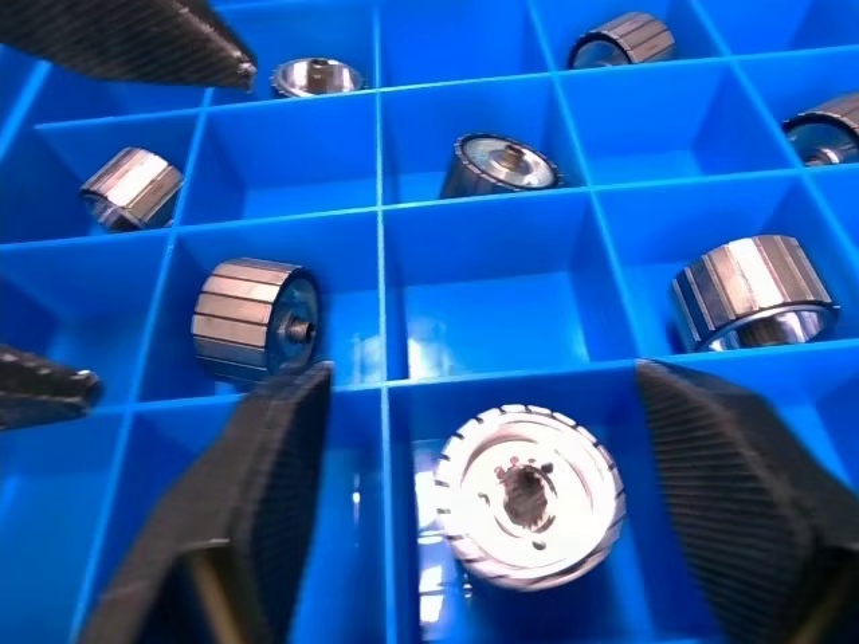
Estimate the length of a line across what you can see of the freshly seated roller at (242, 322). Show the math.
Real size ≈ 3.3 cm
Opposite edges: (192, 322), (318, 322)
Apparent size = 318 - 192 = 126 px
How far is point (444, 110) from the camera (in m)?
0.163
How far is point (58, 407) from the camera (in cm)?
8.2
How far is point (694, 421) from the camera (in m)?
0.080
